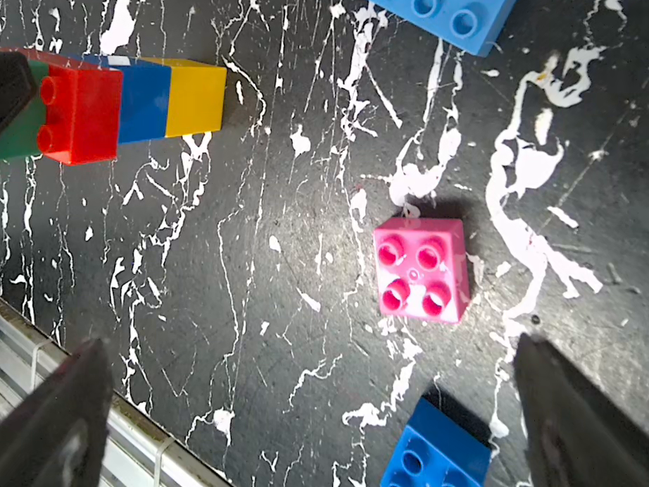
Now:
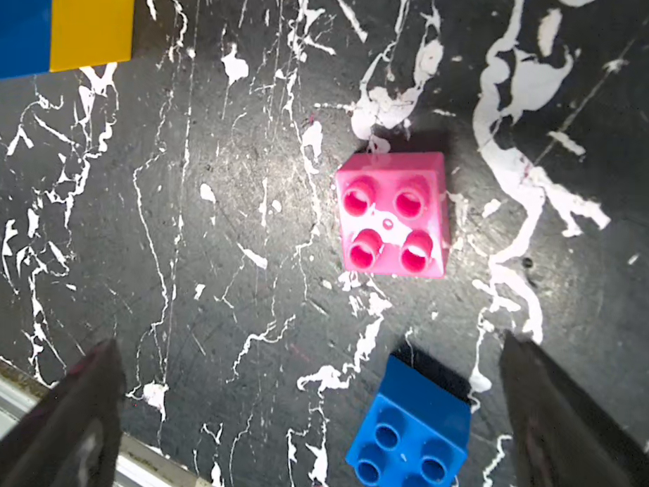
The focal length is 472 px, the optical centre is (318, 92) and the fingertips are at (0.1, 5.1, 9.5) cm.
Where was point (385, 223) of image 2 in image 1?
[411, 274]
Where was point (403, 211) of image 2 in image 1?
[424, 264]
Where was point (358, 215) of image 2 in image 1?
[389, 265]
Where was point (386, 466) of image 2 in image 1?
out of view
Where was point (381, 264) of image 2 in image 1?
[406, 308]
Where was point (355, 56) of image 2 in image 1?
[392, 138]
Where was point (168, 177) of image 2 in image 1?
[244, 228]
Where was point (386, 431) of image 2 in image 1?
[411, 458]
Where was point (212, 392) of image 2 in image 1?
[270, 421]
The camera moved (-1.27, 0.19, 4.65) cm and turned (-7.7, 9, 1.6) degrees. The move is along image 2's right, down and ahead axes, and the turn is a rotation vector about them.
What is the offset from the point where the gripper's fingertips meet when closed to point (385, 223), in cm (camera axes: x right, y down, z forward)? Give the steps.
Same point in image 1: (411, 274)
Lens distortion: small
Without the rotation = (411, 274) rotated by (7.7, -9, -1.6) degrees = (337, 200)
Disparity in x = 337 - 385 = -48 px
Pixels from centre = 337 - 318 = 19 px
Depth = (focal length * move right - pixels from centre * move ahead) / disparity = (472 * (-1.27) - 19 * 4.65) / (-48) = (-599.44 - 88.35) / (-48) = -687.79 / (-48) = 14.3 cm
Right of the camera ≈ 2.0 cm
Down from the camera ≈ 3.7 cm
Offset = (right, down, depth) - fingertips = (2.0, 3.7, 14.3) - (0.1, 5.1, 9.5) = (1.9, -1.4, 4.8) cm
Between the fingers? no
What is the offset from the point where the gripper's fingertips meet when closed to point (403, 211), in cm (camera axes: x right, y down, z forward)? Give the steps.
Same point in image 1: (424, 264)
Lens distortion: small
Without the rotation = (424, 264) rotated by (7.7, -9, -1.6) degrees = (349, 190)
Disparity in x = 349 - 403 = -54 px
Pixels from centre = 349 - 318 = 31 px
Depth = (focal length * move right - pixels from centre * move ahead) / disparity = (472 * (-1.27) - 31 * 4.65) / (-54) = (-599.44 - 144.15) / (-54) = -743.59 / (-54) = 13.8 cm
Right of the camera ≈ 2.5 cm
Down from the camera ≈ 3.2 cm
Offset = (right, down, depth) - fingertips = (2.5, 3.2, 13.8) - (0.1, 5.1, 9.5) = (2.4, -1.9, 4.3) cm
Between the fingers? no
